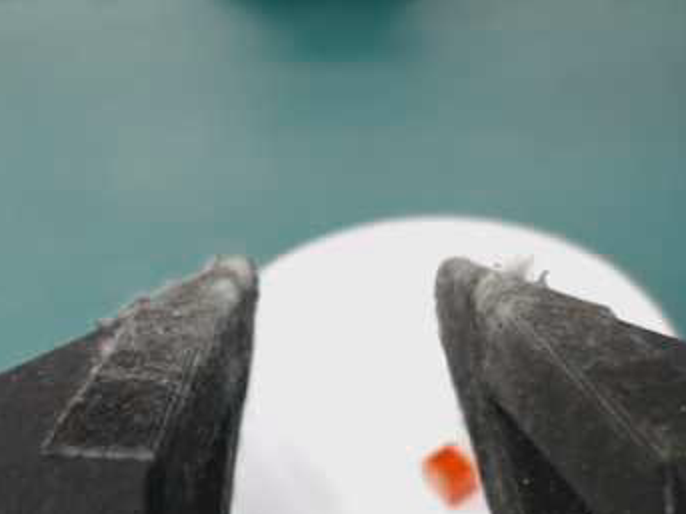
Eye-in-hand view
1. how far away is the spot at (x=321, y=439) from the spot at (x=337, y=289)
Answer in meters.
0.051 m.
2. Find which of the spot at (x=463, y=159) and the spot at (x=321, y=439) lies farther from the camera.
The spot at (x=463, y=159).
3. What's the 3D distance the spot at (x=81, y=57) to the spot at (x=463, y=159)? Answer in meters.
0.222 m.
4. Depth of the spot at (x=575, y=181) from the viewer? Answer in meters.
0.561 m.
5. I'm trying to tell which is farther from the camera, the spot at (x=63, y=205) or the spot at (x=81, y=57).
The spot at (x=81, y=57).
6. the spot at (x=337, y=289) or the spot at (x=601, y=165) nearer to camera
The spot at (x=337, y=289).
